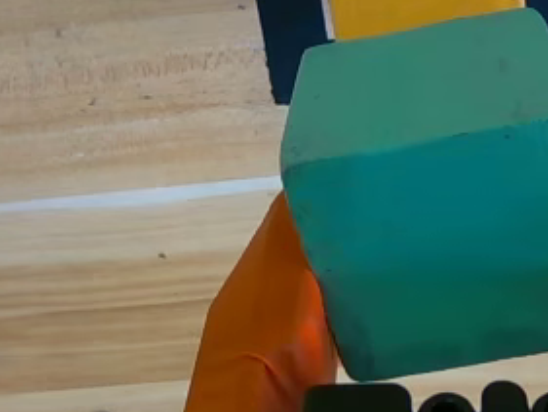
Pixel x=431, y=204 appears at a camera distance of 11 cm.
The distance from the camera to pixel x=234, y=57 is 25 cm.
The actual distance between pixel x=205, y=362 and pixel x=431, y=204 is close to 4 cm.
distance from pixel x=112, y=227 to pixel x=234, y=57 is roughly 8 cm
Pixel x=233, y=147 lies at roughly 26 cm from the camera.
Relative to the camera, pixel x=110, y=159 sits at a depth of 27 cm.
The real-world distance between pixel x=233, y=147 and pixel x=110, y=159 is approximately 4 cm.
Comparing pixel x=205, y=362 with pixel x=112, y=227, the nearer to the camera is pixel x=205, y=362.
